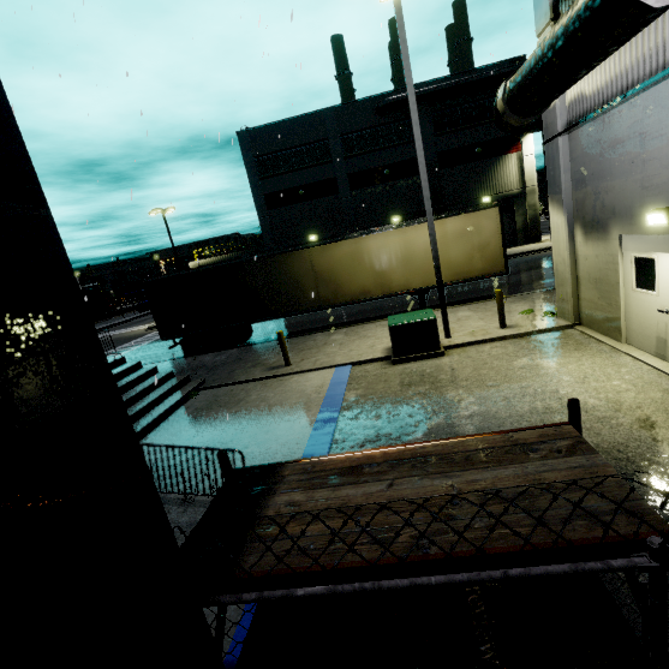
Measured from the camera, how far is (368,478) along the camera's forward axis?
2.44 m

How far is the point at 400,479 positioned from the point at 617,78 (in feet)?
30.1

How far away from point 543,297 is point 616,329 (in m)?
5.70

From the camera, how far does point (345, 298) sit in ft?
53.3

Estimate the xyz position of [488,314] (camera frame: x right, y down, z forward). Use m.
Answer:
(5.51, -0.72, 13.56)

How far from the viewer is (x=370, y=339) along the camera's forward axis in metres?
13.8

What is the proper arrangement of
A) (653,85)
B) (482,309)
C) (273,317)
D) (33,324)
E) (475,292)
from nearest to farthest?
(33,324) → (653,85) → (482,309) → (273,317) → (475,292)

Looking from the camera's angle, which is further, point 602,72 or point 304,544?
point 602,72

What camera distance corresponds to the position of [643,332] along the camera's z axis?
7908 mm

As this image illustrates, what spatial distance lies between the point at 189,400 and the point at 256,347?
511cm

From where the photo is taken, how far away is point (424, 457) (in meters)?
2.53

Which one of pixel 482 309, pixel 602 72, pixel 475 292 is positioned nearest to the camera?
pixel 602 72

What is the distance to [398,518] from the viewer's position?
2.03 meters

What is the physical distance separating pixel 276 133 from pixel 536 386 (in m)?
34.3

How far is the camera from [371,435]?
23.9 ft

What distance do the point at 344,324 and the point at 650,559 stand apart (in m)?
17.2

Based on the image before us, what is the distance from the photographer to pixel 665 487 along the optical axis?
14.5 feet

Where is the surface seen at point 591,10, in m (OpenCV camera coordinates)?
(3.56, -4.49, 5.26)

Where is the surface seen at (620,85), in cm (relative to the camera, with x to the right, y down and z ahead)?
(550, -477, 725)

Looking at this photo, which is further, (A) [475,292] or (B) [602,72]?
(A) [475,292]

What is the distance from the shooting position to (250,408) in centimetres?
997

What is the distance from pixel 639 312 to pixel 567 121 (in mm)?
5095

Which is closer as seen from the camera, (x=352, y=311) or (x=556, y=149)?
(x=556, y=149)
